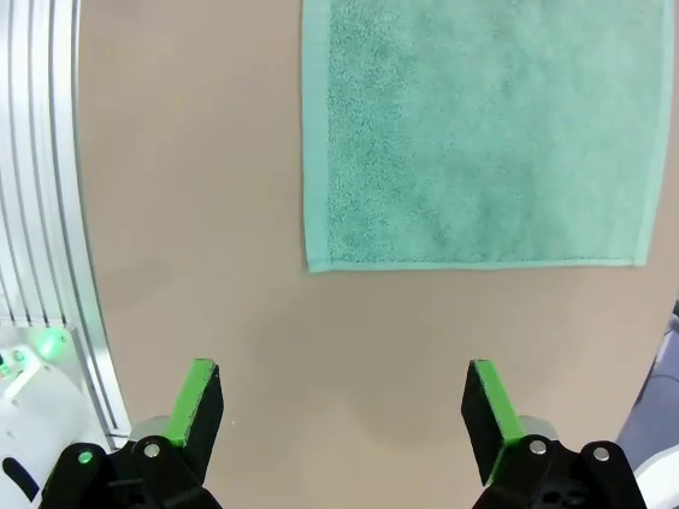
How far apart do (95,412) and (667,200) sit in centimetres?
75.0

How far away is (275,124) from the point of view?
291 millimetres

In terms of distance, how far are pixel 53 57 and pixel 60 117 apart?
6.9 cm

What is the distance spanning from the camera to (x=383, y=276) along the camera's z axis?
1.123ft

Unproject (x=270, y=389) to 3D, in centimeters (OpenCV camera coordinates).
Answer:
(-6.1, 12.0, 37.2)

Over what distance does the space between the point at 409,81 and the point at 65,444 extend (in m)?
0.588

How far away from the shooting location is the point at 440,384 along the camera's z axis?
0.391m

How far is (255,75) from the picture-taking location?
276mm

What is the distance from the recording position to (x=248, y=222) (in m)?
0.315

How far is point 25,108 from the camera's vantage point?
37.9 centimetres

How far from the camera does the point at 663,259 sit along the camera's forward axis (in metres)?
0.376

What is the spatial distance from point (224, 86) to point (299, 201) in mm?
99

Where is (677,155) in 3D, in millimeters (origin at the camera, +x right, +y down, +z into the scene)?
(337, -98, 333)

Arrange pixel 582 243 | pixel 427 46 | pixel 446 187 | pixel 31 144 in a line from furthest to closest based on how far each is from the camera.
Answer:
1. pixel 31 144
2. pixel 582 243
3. pixel 446 187
4. pixel 427 46

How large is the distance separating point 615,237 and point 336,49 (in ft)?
0.991

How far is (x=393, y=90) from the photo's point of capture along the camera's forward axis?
0.289m

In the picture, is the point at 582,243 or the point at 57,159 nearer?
the point at 582,243

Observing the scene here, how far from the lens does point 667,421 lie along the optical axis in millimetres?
1907

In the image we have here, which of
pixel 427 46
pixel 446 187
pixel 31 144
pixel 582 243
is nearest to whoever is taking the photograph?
pixel 427 46

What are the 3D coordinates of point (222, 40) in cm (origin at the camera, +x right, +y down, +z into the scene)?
(-7.9, -14.6, 26.4)

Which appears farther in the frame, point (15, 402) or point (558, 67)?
point (15, 402)

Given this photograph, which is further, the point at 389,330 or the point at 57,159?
the point at 57,159

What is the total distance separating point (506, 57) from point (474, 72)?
3.0cm
